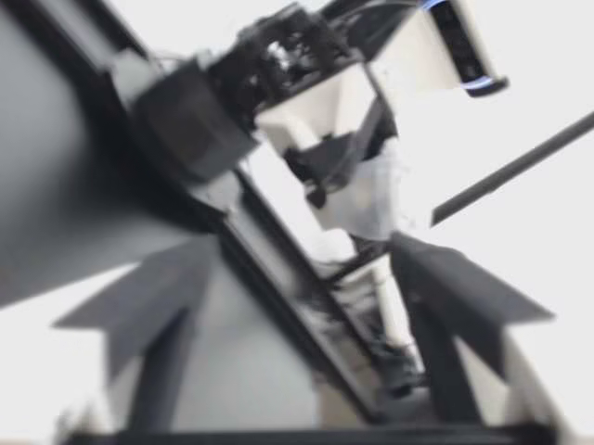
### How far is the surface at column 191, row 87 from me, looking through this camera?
Estimated at 21.3 inches.

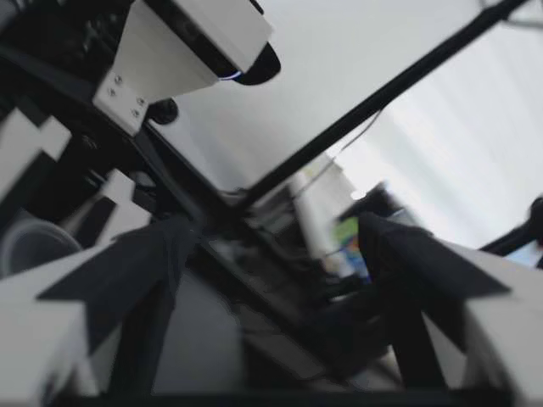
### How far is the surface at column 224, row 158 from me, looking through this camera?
Estimated at 30.9 inches.

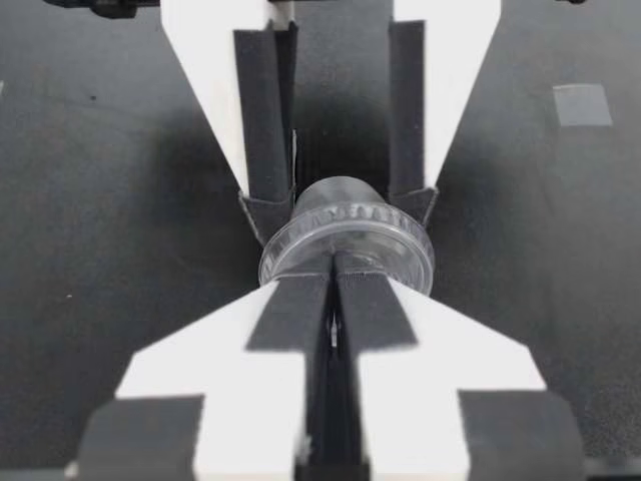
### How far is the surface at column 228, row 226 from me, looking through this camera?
Estimated at 8.1 inches.

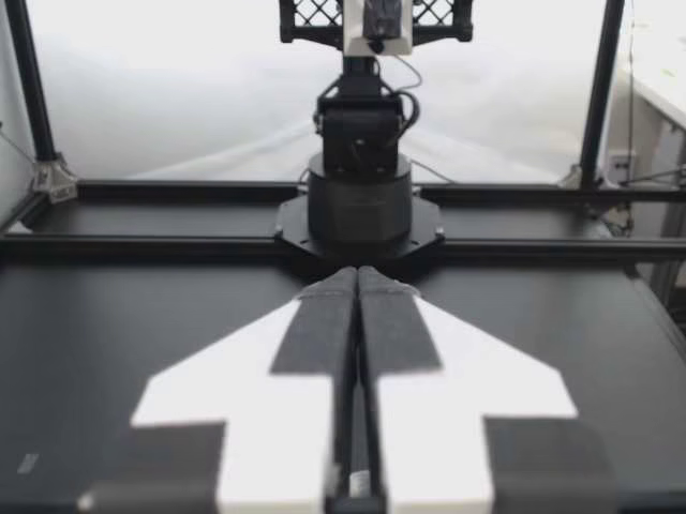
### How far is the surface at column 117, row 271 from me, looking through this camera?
Estimated at 29.2 inches.

